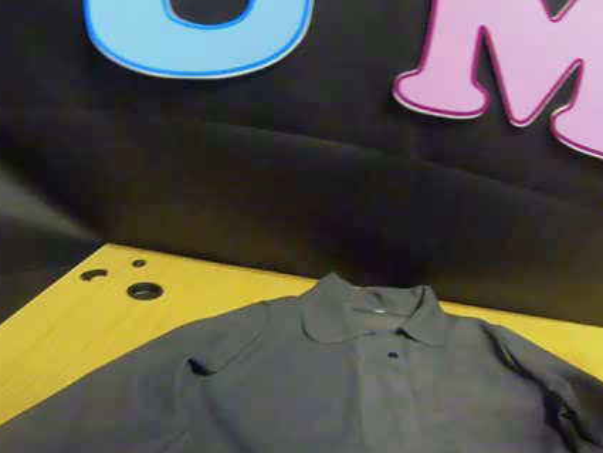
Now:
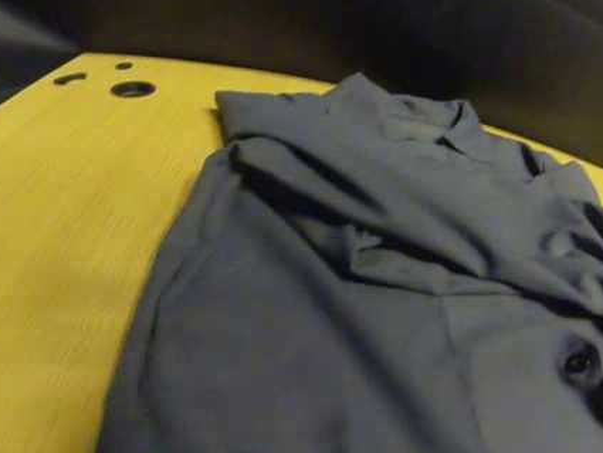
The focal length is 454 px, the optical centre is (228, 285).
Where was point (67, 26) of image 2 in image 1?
[89, 216]
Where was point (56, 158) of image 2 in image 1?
[81, 352]
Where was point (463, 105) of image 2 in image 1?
[424, 291]
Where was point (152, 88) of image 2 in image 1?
[161, 291]
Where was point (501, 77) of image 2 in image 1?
[456, 258]
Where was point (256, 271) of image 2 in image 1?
out of view
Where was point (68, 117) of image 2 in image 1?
[92, 314]
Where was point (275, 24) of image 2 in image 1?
[261, 230]
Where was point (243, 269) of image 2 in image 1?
out of view
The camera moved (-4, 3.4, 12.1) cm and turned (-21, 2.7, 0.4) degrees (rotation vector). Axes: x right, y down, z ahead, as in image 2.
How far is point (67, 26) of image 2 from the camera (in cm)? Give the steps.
Match in image 1: (89, 216)
Lens distortion: too large to triangulate
Depth ≈ 51.8 cm
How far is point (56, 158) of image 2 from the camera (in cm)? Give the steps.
Match in image 1: (81, 352)
Lens distortion: too large to triangulate
Depth ≈ 37.3 cm
